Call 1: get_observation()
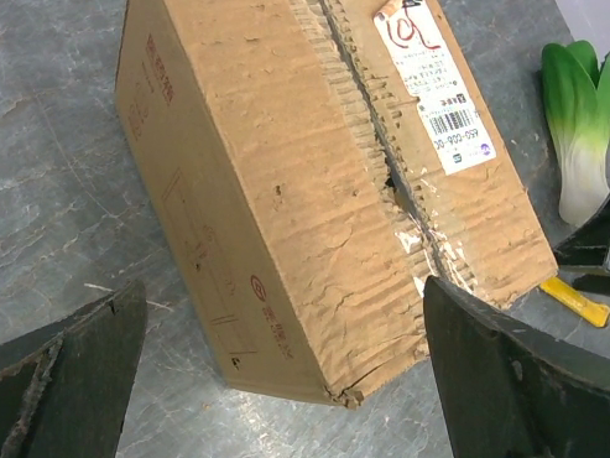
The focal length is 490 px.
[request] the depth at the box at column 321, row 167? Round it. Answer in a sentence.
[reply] The depth of the box at column 321, row 167 is 25 cm.
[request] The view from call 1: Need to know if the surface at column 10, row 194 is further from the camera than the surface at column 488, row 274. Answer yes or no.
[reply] yes
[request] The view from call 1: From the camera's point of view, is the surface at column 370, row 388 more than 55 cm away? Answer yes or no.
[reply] no
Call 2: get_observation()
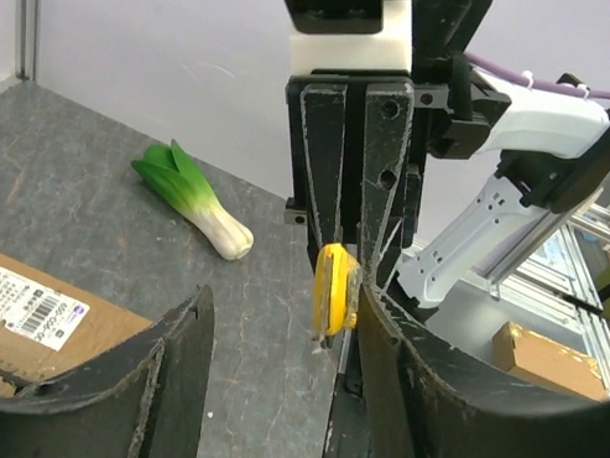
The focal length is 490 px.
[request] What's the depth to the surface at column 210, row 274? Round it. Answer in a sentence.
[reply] From the viewpoint of this photo, the surface at column 210, row 274 is 74 cm away.
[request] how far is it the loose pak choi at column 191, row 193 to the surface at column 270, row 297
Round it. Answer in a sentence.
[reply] Between the loose pak choi at column 191, row 193 and the surface at column 270, row 297, the distance is 21 cm.
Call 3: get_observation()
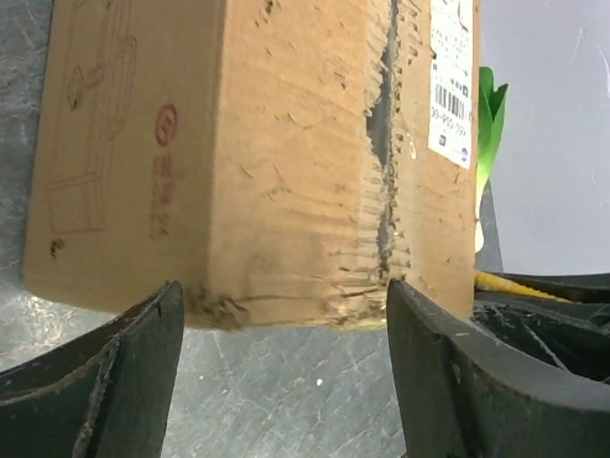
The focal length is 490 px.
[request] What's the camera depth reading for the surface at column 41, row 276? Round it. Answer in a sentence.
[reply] The surface at column 41, row 276 appears at a camera distance of 25 cm.
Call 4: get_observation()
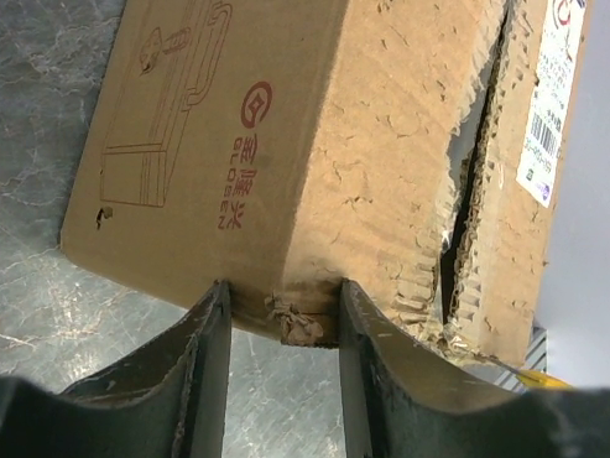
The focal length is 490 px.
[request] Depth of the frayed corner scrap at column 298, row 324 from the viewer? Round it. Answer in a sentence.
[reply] From where the picture was taken, the frayed corner scrap at column 298, row 324 is about 13 cm away.
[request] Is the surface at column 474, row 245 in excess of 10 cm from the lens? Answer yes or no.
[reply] yes
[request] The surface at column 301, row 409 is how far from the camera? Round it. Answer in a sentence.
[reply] The photo places the surface at column 301, row 409 at a depth of 41 cm.
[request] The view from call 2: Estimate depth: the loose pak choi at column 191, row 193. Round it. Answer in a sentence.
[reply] The depth of the loose pak choi at column 191, row 193 is 76 cm.
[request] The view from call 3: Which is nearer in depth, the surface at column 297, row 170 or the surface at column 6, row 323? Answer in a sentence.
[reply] In the depth comparison of the surface at column 297, row 170 and the surface at column 6, row 323, the closer one is the surface at column 297, row 170.
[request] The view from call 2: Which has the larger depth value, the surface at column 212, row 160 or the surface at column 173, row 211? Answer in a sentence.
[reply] Comparing the surface at column 212, row 160 with the surface at column 173, row 211, the object at greater depth is the surface at column 212, row 160.
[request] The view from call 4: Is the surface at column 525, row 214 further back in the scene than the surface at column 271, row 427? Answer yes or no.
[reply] no
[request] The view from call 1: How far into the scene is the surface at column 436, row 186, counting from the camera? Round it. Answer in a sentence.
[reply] The depth of the surface at column 436, row 186 is 29 cm.
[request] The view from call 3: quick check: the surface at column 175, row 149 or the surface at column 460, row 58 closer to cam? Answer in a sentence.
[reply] Of the surface at column 175, row 149 and the surface at column 460, row 58, nearest the camera position is the surface at column 175, row 149.
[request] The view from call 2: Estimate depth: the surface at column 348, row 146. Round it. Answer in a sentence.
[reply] Measured from the camera, the surface at column 348, row 146 is 25 cm away.
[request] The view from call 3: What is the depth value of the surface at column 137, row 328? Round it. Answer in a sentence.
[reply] Seen from the camera, the surface at column 137, row 328 lies at a depth of 10 cm.
